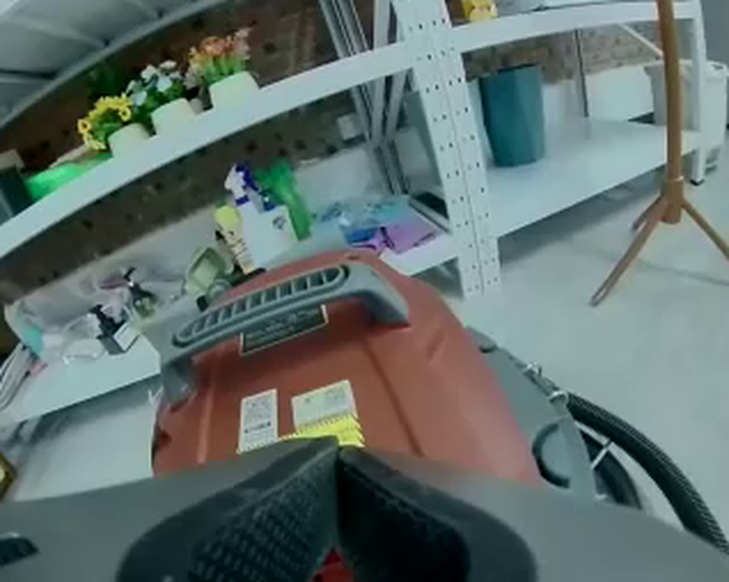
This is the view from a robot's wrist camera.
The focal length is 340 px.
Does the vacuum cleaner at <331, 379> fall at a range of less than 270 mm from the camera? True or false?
true
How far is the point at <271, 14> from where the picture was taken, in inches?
38.1 in
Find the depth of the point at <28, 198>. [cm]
58.7 cm
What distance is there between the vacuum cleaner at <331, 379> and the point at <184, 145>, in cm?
58.7 cm
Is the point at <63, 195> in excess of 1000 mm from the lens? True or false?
false
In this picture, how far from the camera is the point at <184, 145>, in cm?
56.1 cm
